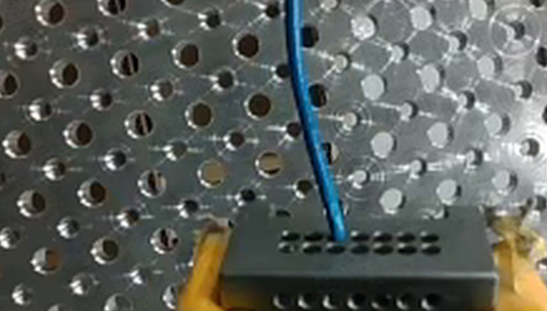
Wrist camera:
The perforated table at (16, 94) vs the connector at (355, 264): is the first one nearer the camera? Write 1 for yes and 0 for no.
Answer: 0
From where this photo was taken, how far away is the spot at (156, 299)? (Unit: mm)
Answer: 278 millimetres
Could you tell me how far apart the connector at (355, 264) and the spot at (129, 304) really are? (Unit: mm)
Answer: 179 millimetres
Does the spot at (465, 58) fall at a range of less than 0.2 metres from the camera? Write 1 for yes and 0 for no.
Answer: 0
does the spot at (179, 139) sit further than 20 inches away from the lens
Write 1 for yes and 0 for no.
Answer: 0
